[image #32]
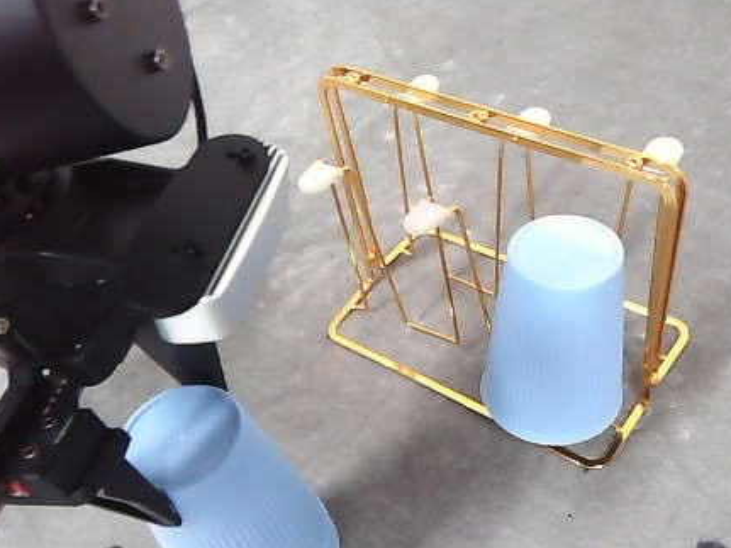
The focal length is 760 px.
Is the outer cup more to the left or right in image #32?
Right
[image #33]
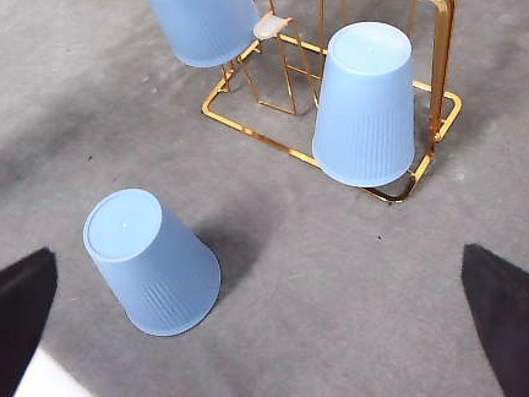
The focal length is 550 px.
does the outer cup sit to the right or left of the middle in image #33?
Left
